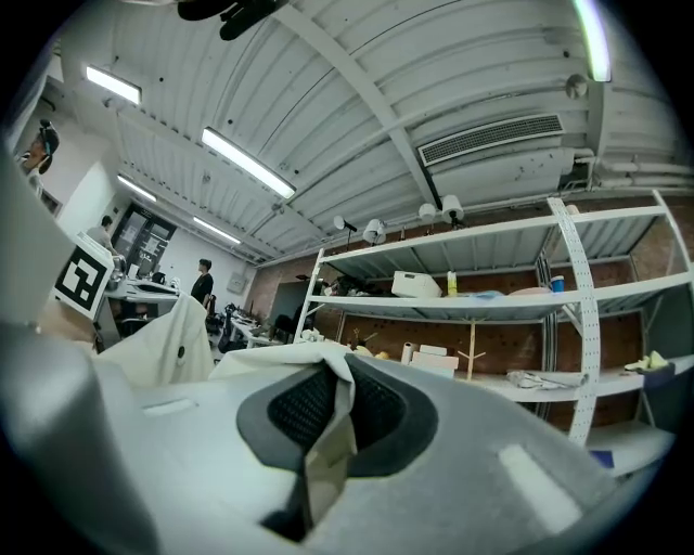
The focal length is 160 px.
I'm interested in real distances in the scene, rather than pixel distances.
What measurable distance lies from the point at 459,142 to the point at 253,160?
182.9 centimetres

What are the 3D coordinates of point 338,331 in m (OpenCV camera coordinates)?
(-0.048, 0.670, 1.879)

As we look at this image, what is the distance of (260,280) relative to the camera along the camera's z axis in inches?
178.58

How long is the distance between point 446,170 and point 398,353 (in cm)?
170.2

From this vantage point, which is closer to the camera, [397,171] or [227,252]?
[397,171]

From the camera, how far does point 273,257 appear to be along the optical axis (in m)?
4.35

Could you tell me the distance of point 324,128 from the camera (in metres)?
1.25

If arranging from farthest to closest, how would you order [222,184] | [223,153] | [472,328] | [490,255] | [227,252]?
[227,252], [222,184], [223,153], [490,255], [472,328]

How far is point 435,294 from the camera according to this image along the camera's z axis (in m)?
0.97

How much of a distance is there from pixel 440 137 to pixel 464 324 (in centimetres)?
165.2

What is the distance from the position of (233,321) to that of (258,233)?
6.751 feet

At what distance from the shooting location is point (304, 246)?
3.46m

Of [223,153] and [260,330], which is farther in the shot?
[260,330]

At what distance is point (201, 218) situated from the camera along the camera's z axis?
9.030 feet

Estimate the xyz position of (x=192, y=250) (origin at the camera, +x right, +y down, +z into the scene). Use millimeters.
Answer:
(-4201, -669, 3587)

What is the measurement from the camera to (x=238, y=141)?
4.647 ft

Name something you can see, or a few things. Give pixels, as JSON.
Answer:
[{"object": "fabric", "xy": [326, 449]}]

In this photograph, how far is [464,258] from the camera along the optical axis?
3.495 feet
